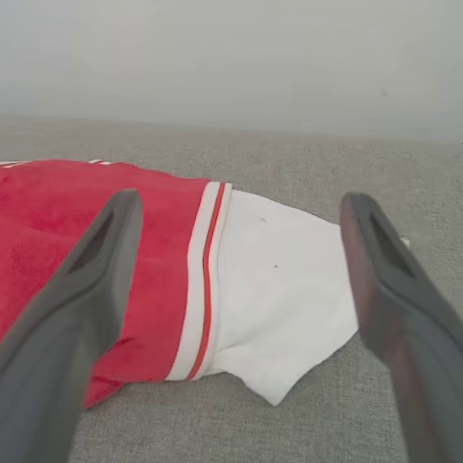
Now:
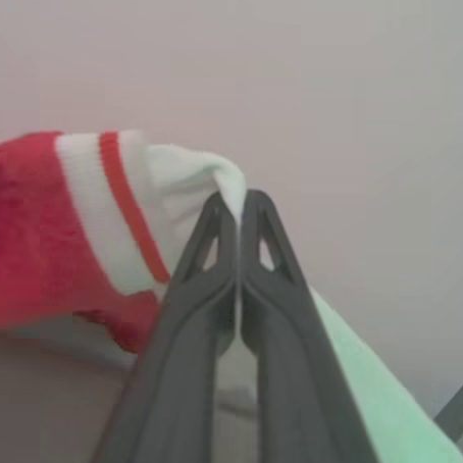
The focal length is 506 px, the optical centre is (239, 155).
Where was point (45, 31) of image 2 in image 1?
out of view
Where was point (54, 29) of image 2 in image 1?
out of view
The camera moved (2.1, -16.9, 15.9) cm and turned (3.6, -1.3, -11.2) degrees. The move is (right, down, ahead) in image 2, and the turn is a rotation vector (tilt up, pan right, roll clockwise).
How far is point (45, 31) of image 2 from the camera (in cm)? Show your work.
In image 1: out of view, so can't triangulate
Depth by eye ≈ 35.7 cm
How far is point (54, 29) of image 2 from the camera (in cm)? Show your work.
In image 1: out of view, so can't triangulate
Depth by eye ≈ 35.5 cm
